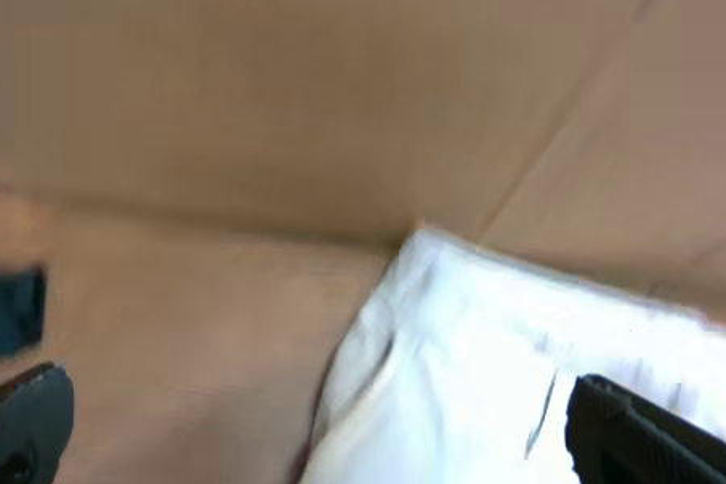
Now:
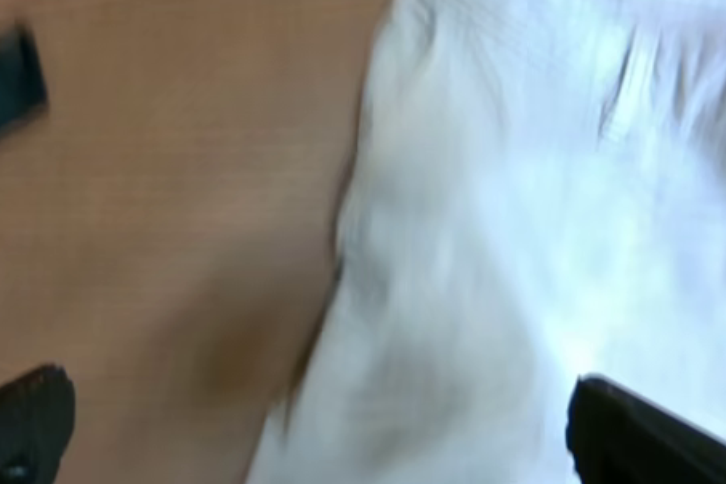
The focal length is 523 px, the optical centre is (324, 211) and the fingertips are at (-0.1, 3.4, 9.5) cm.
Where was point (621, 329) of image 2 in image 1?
out of view
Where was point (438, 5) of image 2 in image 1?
[397, 323]
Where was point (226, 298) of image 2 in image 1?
out of view
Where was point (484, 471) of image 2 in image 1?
out of view
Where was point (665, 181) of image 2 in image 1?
out of view
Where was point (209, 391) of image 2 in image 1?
out of view
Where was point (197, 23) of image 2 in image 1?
[192, 289]
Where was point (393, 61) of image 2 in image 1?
[355, 361]
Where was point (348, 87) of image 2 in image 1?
[313, 372]
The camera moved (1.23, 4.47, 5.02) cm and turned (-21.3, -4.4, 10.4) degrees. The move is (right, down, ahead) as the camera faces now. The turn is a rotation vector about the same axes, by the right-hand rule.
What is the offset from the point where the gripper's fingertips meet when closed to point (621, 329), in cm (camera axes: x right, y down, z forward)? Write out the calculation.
Same point in image 1: out of view, so can't triangulate
Estimated depth ~ 24.6 cm
Right of the camera = (x - centre x) * depth / focal length = (621 - 324) * 24.6 / 523 = 14.0 cm
Down from the camera = (y - centre y) * depth / focal length = (329 - 211) * 24.6 / 523 = 5.6 cm
Offset = (right, down, depth) - fingertips = (14.0, 5.6, 24.6) - (-0.1, 3.4, 9.5) = (14.1, 2.2, 15.1) cm
Between the fingers? no
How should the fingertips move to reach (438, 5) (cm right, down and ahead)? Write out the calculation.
Same point in image 1: (397, 323)
Lens distortion: small
Without the rotation = (397, 323) rotated by (21.3, 4.4, -10.4) degrees = (440, 108)
Disparity in y = 108 - 5 = 103 px
Pixels from centre = 108 - 211 = -103 px
Depth = (focal length * move down - pixels from centre * move ahead) / disparity = (523 * 4.47 - (-103) * 5.02) / 103 = (2337.81 - (-517.06)) / 103 = 2854.87 / 103 = 27.7 cm
Right of the camera = (x - centre x) * depth / focal length = (438 - 324) * 27.7 / 523 = 6.0 cm
Down from the camera = (y - centre y) * depth / focal length = (5 - 211) * 27.7 / 523 = -10.9 cm
Offset = (right, down, depth) - fingertips = (6.0, -10.9, 27.7) - (-0.1, 3.4, 9.5) = (6.1, -14.3, 18.2) cm
Between the fingers? no
